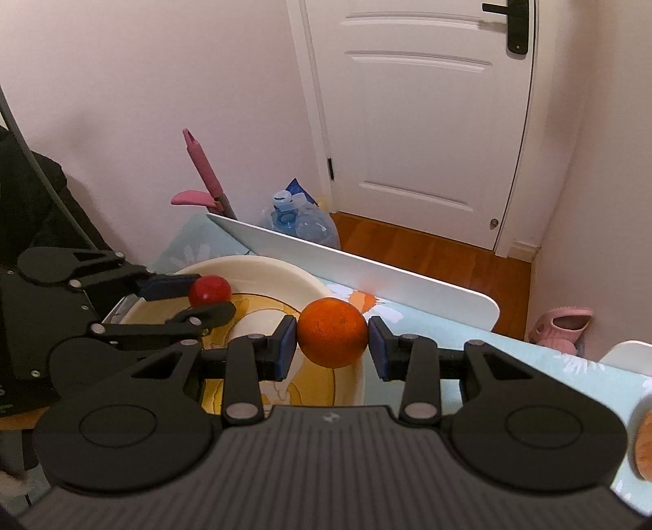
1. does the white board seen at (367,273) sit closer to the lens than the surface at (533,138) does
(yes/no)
Yes
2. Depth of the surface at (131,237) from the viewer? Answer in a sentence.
It's about 64.2 centimeters away.
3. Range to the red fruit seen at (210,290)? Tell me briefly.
Somewhere near 19.9 centimeters.
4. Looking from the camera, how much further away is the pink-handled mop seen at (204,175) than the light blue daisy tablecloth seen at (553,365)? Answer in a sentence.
The pink-handled mop seen at (204,175) is farther by 24.3 centimeters.
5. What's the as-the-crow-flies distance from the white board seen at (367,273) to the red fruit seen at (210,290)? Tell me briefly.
About 11.3 centimeters, straight-line.
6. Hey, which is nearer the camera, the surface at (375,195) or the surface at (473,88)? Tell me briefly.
Closer: the surface at (473,88)
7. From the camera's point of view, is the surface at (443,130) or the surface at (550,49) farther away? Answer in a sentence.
The farther one is the surface at (443,130).
